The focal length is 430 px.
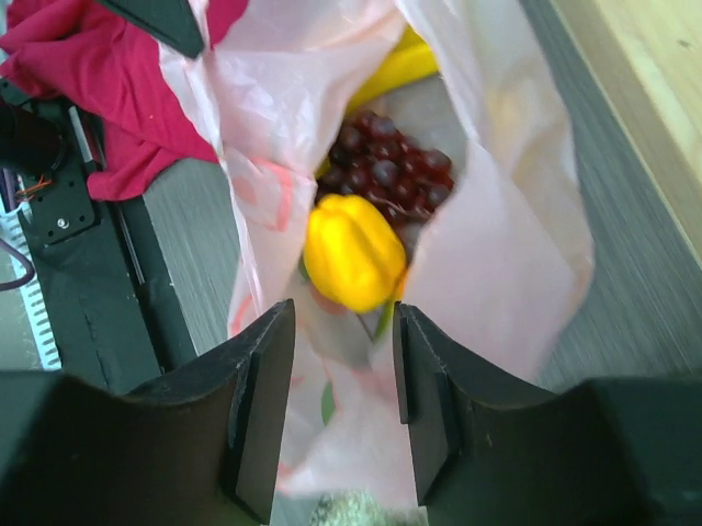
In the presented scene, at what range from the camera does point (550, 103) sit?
0.347 m

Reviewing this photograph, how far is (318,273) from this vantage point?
33.7cm

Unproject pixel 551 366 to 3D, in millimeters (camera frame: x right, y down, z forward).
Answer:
(168, 88, 362)

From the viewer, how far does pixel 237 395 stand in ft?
0.273

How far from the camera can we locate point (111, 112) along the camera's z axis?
1.390ft

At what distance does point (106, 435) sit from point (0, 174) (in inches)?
22.59

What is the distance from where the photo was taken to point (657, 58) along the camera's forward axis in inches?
14.14

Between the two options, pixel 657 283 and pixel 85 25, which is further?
pixel 85 25

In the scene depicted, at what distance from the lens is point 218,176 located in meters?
0.428

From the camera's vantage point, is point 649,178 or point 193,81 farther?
point 649,178

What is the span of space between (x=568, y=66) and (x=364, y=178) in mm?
212

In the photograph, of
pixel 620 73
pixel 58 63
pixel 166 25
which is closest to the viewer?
pixel 166 25

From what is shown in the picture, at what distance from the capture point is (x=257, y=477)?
0.093 m

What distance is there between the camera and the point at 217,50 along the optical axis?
28.3 centimetres

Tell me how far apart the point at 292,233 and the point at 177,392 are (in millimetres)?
244

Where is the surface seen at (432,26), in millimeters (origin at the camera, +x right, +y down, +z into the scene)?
(45, -132, 238)

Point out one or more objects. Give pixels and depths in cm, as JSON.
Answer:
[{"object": "pepper", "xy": [353, 252], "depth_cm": 32.1}]

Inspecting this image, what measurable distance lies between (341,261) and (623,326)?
0.794 feet
